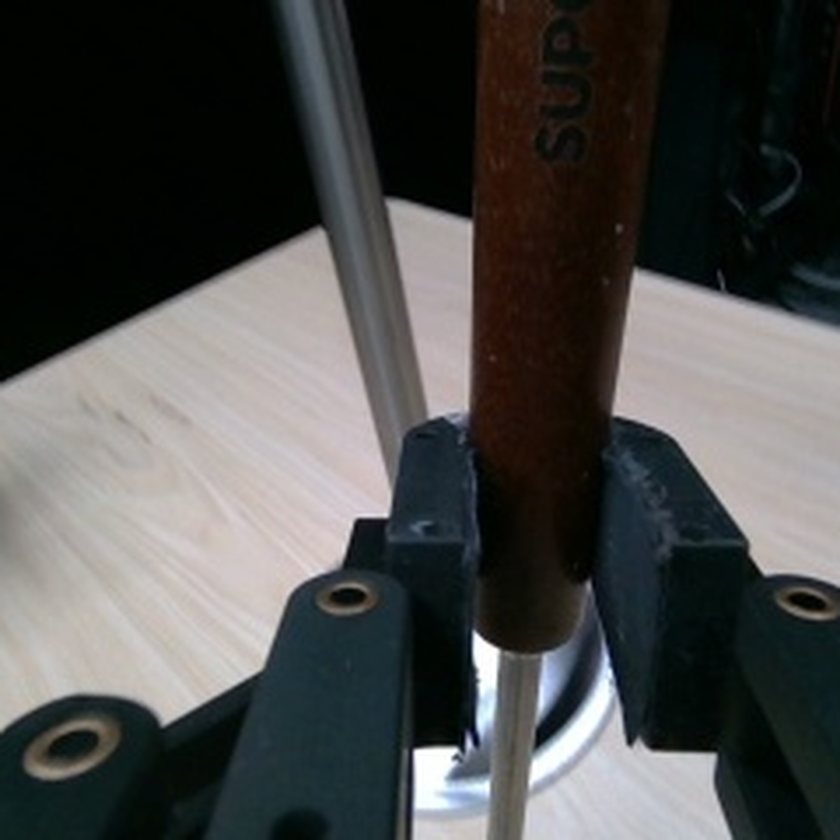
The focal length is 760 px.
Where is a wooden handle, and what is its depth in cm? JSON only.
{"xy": [568, 50], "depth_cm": 7.0}
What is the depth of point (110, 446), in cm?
47.7
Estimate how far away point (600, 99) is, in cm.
7.3
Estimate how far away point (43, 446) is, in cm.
48.7
